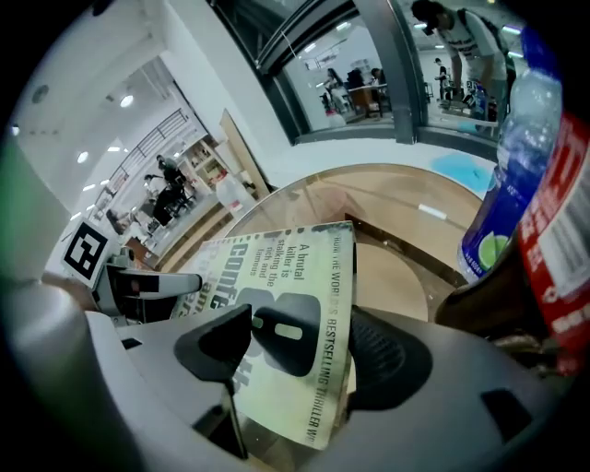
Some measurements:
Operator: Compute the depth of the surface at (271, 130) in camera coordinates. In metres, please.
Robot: 0.992 m
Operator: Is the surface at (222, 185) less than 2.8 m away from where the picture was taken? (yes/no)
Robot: yes
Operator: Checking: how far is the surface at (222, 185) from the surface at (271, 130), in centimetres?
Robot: 69.3 cm
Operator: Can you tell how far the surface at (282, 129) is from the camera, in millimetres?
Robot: 1028 mm
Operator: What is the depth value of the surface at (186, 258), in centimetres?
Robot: 158.3 cm
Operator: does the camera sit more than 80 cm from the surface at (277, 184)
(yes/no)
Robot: yes
